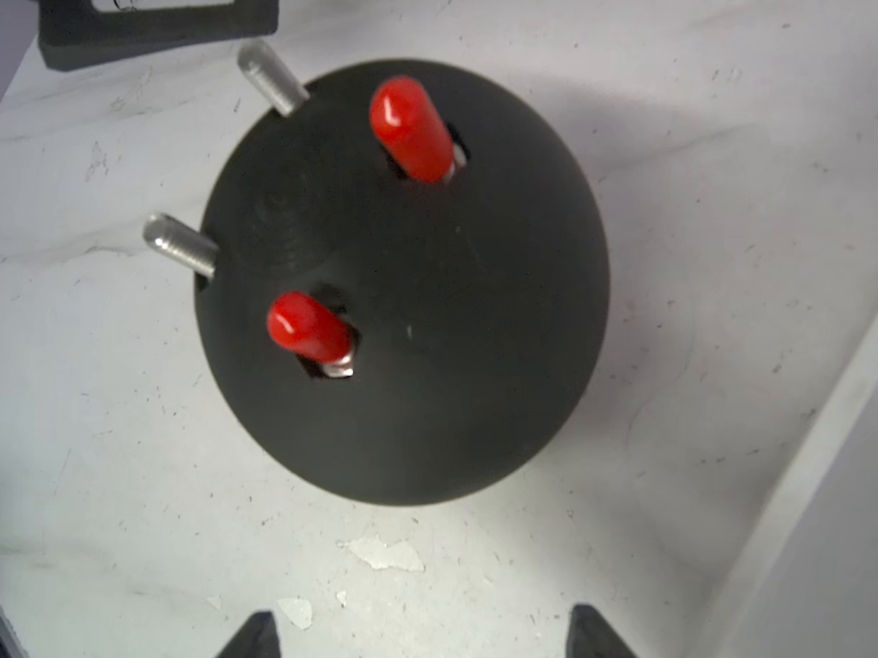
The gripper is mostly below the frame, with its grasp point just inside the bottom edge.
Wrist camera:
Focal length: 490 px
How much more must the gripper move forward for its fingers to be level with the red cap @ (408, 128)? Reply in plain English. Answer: The approach-axis offset between the TCP and the red cap @ (408, 128) is 2.8 centimetres.
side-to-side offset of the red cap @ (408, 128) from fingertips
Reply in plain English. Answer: Seen from the wrist camera, the red cap @ (408, 128) is offset from the fingertips by 0.2 centimetres left.
